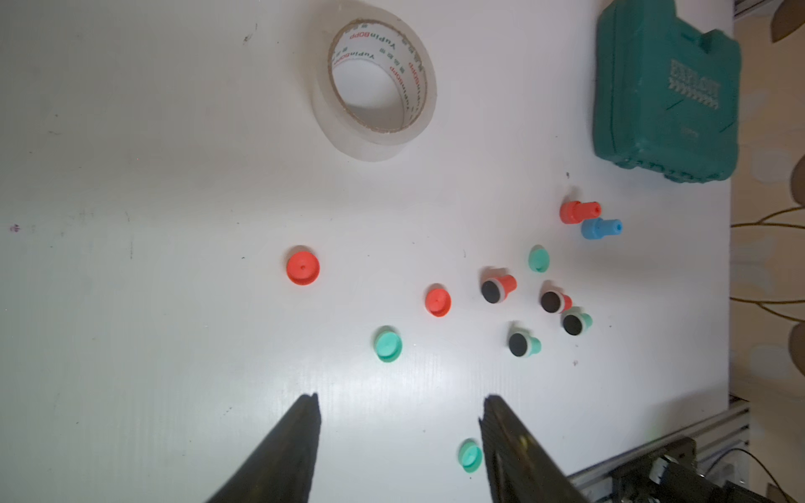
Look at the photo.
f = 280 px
Which is the more faraway one, the green case near (669,70) or the small red plastic cap near (303,264)? Answer in JSON. Answer: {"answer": "green case"}
How far is the tape roll near (364,34) from where the picture was taken? I need it in inches. Roughly is fine. Answer in JSON. Answer: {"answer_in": 9}
dist the small red plastic cap near (303,264) to the tape roll near (364,34)? I need it in inches. Roughly is fine. Answer in JSON. Answer: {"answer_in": 7}
